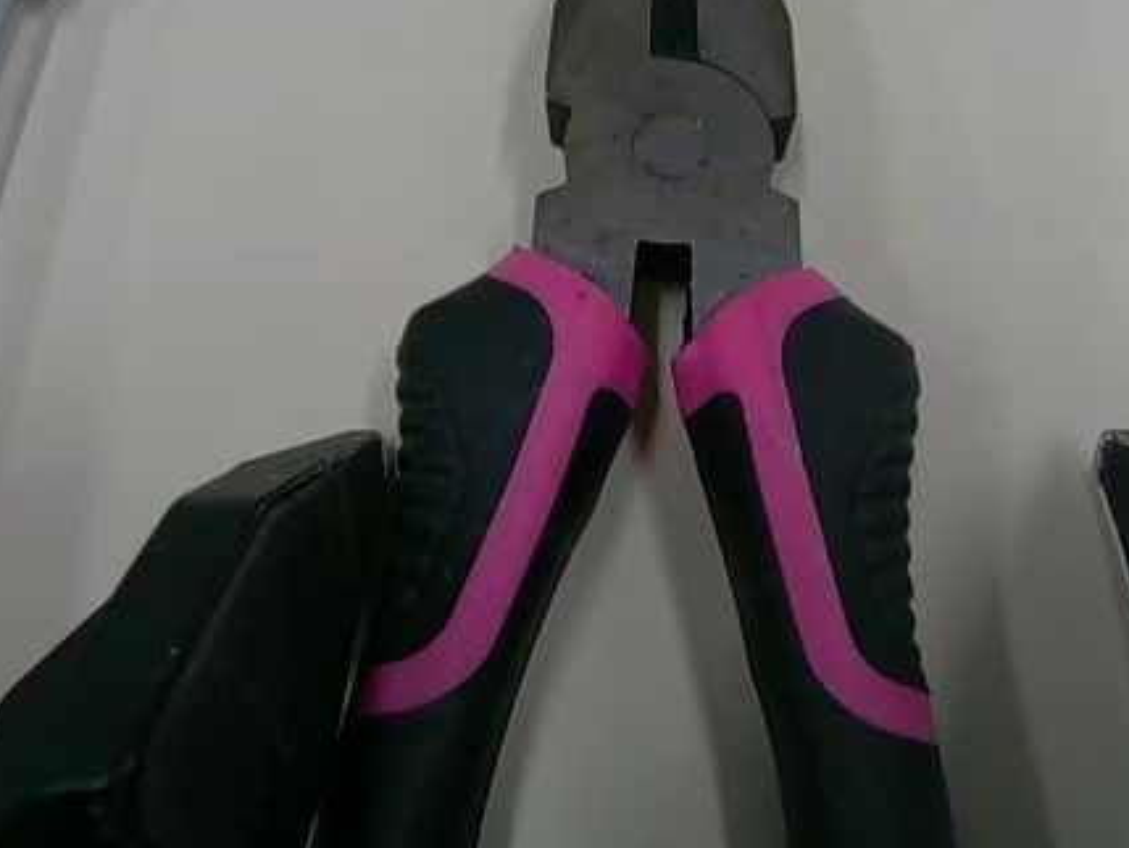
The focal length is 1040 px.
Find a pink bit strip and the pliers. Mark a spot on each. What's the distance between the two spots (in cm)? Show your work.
Pink bit strip: at (735, 359), depth ~ 9.3 cm
Pliers: at (669, 77), depth ~ 10.9 cm
Difference across the image ~ 3.0 cm
Depth difference = 10.9 - 9.3 = 1.6 cm
Distance = sqrt(difference across the image**2 + depth difference**2) = sqrt(3.0**2 + 1.6**2) = 3.4 cm
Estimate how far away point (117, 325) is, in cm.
11.1
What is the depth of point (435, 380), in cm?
9.2
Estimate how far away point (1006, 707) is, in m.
0.099
